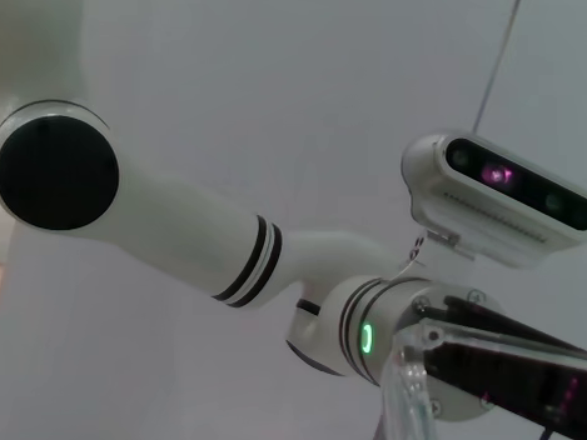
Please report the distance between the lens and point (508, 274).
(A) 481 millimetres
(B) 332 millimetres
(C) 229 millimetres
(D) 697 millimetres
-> D
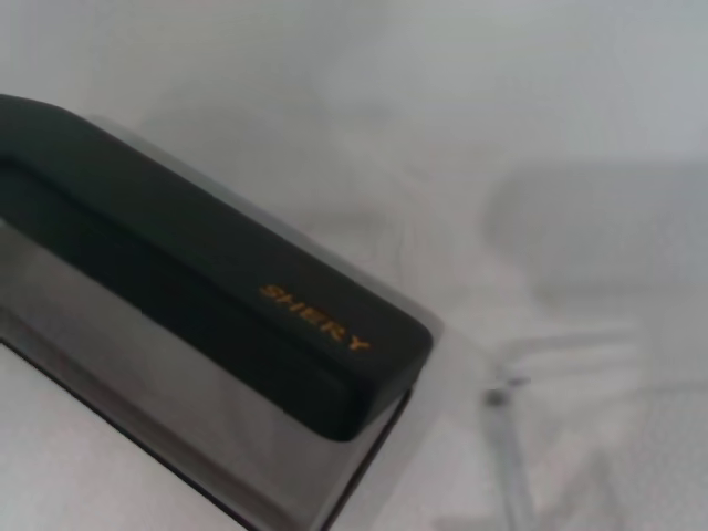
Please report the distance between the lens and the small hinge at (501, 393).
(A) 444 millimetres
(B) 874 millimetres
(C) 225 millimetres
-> C
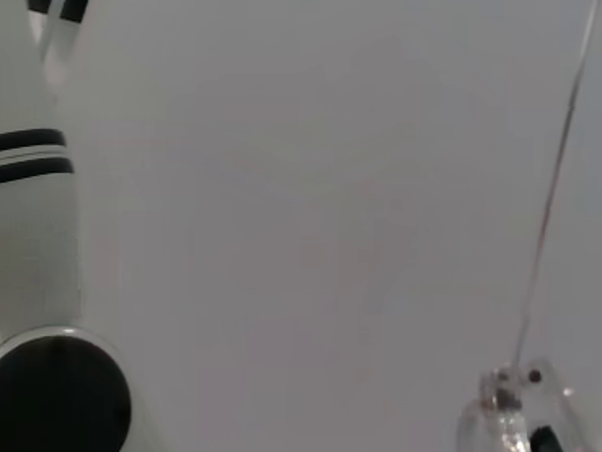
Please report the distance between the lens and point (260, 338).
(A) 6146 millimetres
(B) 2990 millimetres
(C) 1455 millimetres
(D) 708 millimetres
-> D
